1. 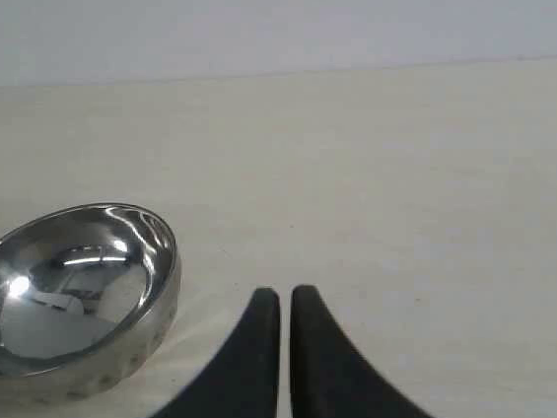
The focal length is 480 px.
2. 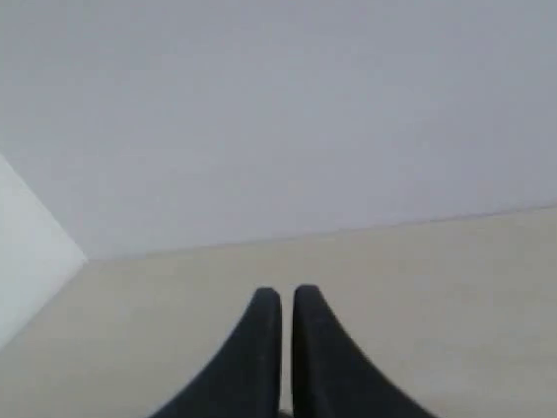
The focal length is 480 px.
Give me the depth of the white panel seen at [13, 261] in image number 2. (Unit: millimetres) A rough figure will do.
That's 925 millimeters.

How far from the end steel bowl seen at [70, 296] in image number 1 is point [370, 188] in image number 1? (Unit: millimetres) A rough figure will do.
It's about 261 millimeters.

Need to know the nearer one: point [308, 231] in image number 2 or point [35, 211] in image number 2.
Point [308, 231] in image number 2, I think.

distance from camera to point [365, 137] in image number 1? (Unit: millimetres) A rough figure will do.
It's roughly 513 millimeters from the lens.

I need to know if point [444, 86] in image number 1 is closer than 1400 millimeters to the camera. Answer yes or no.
Yes.

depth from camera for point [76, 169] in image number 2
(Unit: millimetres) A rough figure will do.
It's about 875 millimeters away.

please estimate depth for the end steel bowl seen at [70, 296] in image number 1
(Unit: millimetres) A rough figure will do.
Depth: 354 millimeters.

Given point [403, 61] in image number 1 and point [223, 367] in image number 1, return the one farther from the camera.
I'd go with point [403, 61] in image number 1.

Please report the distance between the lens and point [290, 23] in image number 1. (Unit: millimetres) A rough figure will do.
Depth: 617 millimeters.

